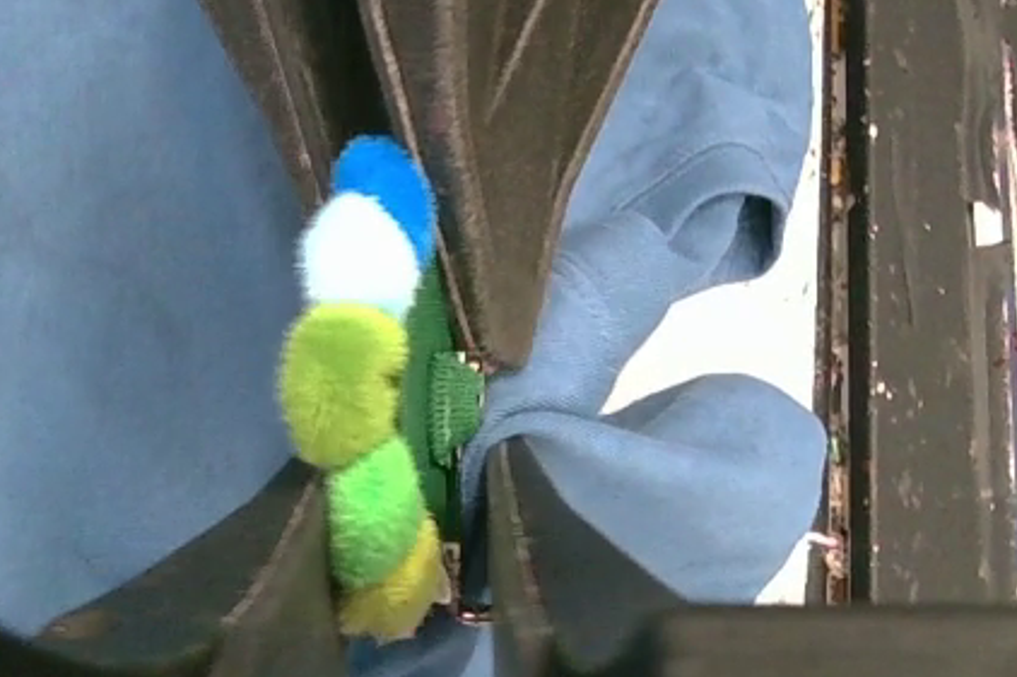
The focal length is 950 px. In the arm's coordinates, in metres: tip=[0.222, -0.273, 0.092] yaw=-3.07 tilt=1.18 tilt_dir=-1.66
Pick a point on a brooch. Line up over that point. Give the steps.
Brooch: at (362, 391)
Going straight down, the gripper lands at: (420, 449)
Gap right in the image ≈ -0.019 m
Gap up in the image ≈ -0.001 m
Image right, in the arm's axes = (cos(yaw), sin(yaw)) = (cos(-3.07), sin(-3.07)) = (-0.997, -0.072)
Image up, in the arm's axes = (-sin(yaw), cos(yaw)) = (0.072, -0.997)
Move = gap right × image right + gap up × image up = -0.019 × (-0.997, -0.072) + (-0.001) × (0.072, -0.997) = (0.019, 0.002) m
Goal = tip + move = (0.222, -0.273) + (0.019, 0.002) = (0.241, -0.271) m
Length of the move = √(0.019² + 0.002²) = 0.019 m
Lined up before moving (within 0.02 m)? 0.019 < 0.02, so yes
